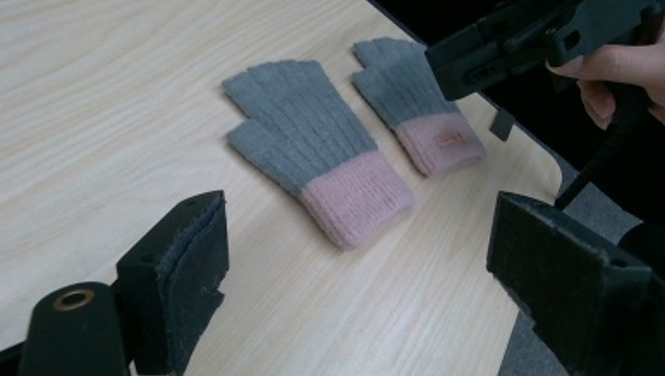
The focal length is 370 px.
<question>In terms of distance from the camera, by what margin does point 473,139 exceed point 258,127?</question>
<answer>About 71 mm.</answer>
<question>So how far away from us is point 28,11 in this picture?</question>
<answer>About 251 mm.</answer>
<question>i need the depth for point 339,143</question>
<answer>About 280 mm.</answer>
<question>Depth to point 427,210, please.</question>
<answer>About 298 mm.</answer>
